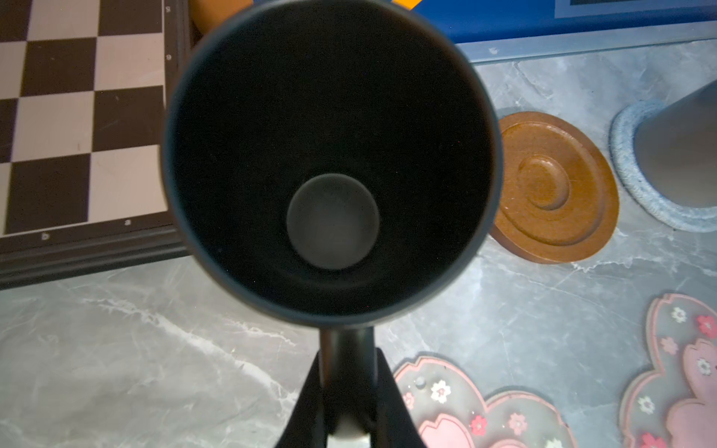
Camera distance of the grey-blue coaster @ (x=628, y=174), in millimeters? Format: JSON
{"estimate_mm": 196}
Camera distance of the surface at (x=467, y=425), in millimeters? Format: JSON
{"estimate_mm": 148}
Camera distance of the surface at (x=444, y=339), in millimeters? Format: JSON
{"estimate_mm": 159}
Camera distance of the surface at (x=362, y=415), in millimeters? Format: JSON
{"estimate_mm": 68}
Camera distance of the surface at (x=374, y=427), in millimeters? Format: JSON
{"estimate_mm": 68}
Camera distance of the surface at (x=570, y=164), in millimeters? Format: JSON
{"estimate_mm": 189}
